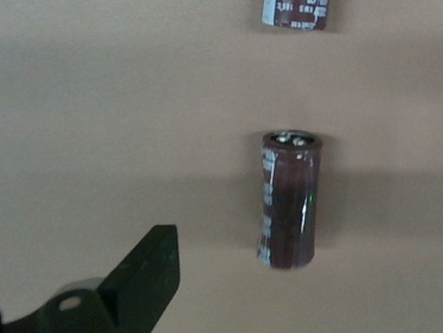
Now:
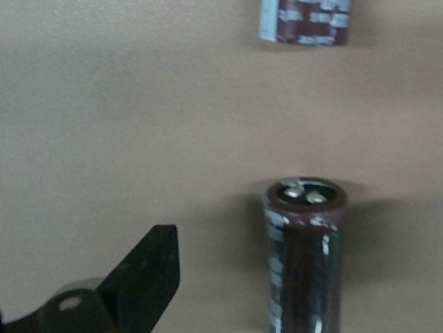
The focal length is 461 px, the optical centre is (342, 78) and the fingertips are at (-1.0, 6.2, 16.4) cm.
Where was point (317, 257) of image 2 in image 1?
[299, 183]
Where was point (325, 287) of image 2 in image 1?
[304, 204]
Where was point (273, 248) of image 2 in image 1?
[265, 176]
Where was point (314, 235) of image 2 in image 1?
[297, 167]
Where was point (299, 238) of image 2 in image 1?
[285, 170]
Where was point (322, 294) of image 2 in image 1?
[302, 210]
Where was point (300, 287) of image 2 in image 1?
[285, 205]
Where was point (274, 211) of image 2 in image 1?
[267, 149]
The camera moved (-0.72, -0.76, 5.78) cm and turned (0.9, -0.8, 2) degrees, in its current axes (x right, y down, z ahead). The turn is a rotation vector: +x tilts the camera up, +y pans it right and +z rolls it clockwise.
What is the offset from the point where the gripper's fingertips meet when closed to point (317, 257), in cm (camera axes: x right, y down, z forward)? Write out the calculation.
Same point in image 1: (299, 183)
Lens distortion: small
Corrected for the turn = (299, 183) rotated by (-0.9, 0.8, -2) degrees = (309, 192)
Shift in y = 192 − 257 = -65 px
Pixels from centre = 192 − 78 = 114 px
Depth = (focal length × move down − pixels from centre × move ahead) ÷ shift = (461 × (-0.76) − 114 × 5.78) ÷ (-65) = (-350.36 − 658.92) ÷ (-65) = -1009.28 ÷ (-65) = 15.5 cm
Right of the camera = (x − centre x) × depth ÷ focal length = (317 − 342) × 15.5 ÷ 461 = -0.8 cm
Down from the camera = (y − centre y) × depth ÷ focal length = (257 − 78) × 15.5 ÷ 461 = 6.0 cm
Offset = (right, down, depth) − fingertips = (-0.8, 6.0, 15.5) − (-1.0, 6.2, 16.4) = (0.2, -0.2, -0.9) cm
Between the fingers? yes
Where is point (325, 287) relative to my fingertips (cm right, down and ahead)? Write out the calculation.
Same point in image 1: (304, 204)
Lens distortion: small
Corrected for the turn = (304, 204) rotated by (-0.9, 0.8, -2) degrees = (315, 213)
Shift in y = 213 − 287 = -74 px
Pixels from centre = 213 − 78 = 135 px
Depth = (focal length × move down − pixels from centre × move ahead) ÷ shift = (461 × (-0.76) − 135 × 5.78) ÷ (-74) = (-350.36 − 780.3) ÷ (-74) = -1130.66 ÷ (-74) = 15.3 cm
Right of the camera = (x − centre x) × depth ÷ focal length = (325 − 342) × 15.3 ÷ 461 = -0.6 cm
Down from the camera = (y − centre y) × depth ÷ focal length = (287 − 78) × 15.3 ÷ 461 = 6.9 cm
Offset = (right, down, depth) − fingertips = (-0.6, 6.9, 15.3) − (-1.0, 6.2, 16.4) = (0.4, 0.7, -1.1) cm
Between the fingers? yes
